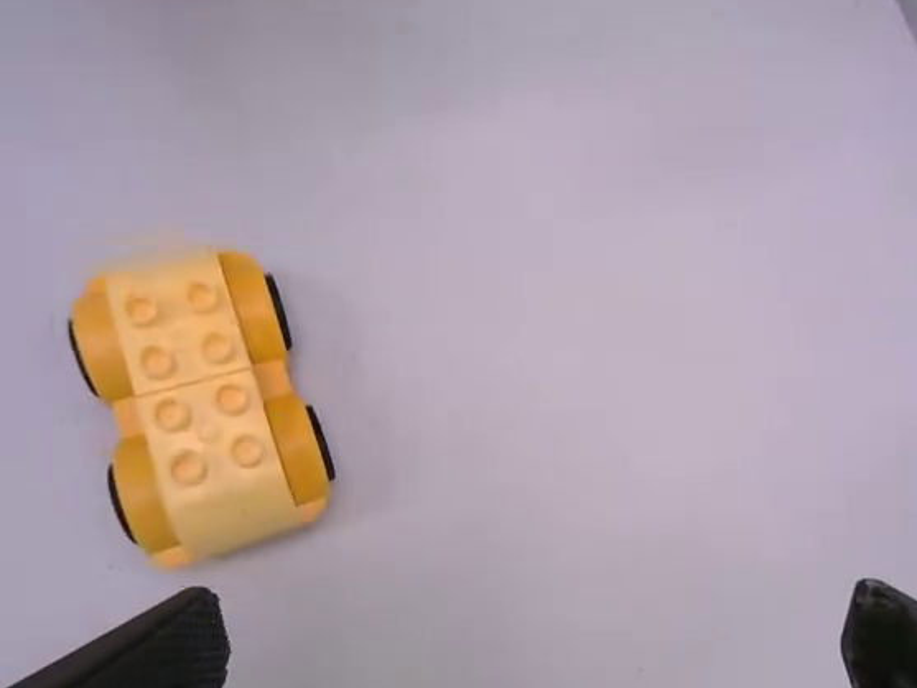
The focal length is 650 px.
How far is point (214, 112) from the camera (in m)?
0.24
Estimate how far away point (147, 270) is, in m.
0.19
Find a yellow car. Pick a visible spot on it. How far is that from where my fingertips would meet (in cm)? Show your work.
Where the fingertips would meet: at (533, 621), depth ≈ 9.5 cm
Yellow car: at (221, 468), depth ≈ 18.2 cm
Forward = object depth - fingertip depth = 18.2 - 9.5 = 8.7 cm
Right of the fingertips ≈ -8.8 cm
Down from the fingertips ≈ -1.1 cm
Straight-line distance = √(forward² + right² + down²) = √(8.7² + (-8.8)² + (-1.1)²) = 12.4 cm
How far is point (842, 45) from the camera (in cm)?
36.7
